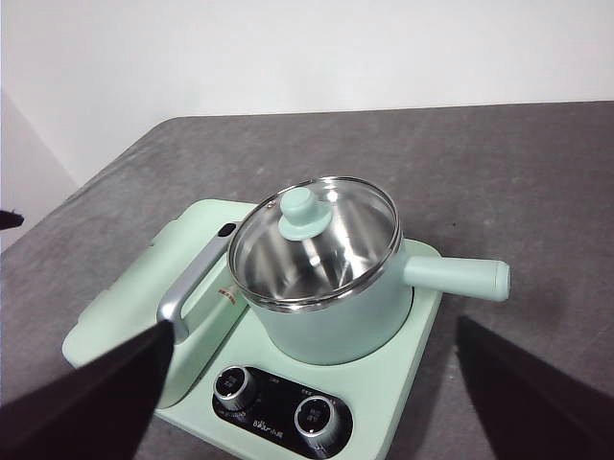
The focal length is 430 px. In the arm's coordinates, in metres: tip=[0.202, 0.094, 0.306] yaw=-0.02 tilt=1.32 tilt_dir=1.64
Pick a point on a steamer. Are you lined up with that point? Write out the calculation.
Steamer: pixel (336, 321)
Going straight down, the gripper lands: below the image
Gap right in the image ≈ -0.038 m
Gap up in the image ≈ 0.151 m
Image right, in the arm's axes = (cos(yaw), sin(yaw)) = (cos(-0.02), sin(-0.02)) = (1.000, -0.020)
Image up, in the arm's axes = (-sin(yaw), cos(yaw)) = (0.020, 1.000)
Move = gap right × image right + gap up × image up = -0.038 × (1.000, -0.020) + 0.151 × (0.020, 1.000) = (-0.035, 0.152) m
Target = tip + move = (0.202, 0.094) + (-0.035, 0.152) = (0.167, 0.246) m
Distance to move = √((-0.035)² + 0.152²) = 0.156 m
Lined up (within 0.02 m)? 0.156 ≥ 0.02, so no
